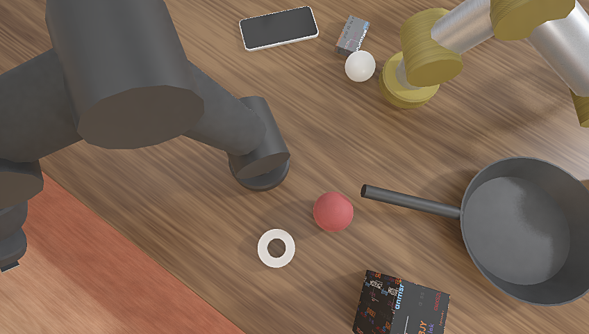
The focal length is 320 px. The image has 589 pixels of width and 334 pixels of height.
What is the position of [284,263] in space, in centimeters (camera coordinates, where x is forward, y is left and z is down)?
(52.5, 1.7, 15.8)

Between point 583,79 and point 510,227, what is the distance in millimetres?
255

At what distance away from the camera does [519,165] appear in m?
0.56

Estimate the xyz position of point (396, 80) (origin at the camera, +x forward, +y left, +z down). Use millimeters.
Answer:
(593, -190, -161)

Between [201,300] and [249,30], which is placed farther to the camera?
[201,300]

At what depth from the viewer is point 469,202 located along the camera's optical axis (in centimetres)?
56.9

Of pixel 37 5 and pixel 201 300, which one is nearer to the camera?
pixel 37 5

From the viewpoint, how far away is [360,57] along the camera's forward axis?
0.58 metres

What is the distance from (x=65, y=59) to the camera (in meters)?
0.19

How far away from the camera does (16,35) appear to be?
2.118ft

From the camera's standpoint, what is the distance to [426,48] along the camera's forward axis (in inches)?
18.98

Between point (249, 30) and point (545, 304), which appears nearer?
point (545, 304)

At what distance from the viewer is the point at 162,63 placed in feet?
0.65

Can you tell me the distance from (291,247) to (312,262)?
0.159 feet

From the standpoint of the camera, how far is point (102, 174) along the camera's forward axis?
577 mm

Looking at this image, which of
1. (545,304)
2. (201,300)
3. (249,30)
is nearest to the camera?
(545,304)

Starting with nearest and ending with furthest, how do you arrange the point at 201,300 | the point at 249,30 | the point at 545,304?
the point at 545,304, the point at 249,30, the point at 201,300

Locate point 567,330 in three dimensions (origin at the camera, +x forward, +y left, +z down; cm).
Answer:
(52.3, -44.7, 26.7)

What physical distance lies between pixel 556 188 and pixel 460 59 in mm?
302

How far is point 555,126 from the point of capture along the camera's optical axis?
61.1 cm

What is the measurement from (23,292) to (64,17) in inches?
20.14

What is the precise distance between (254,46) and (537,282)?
66.1 centimetres

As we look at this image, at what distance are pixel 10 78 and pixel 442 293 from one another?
444mm
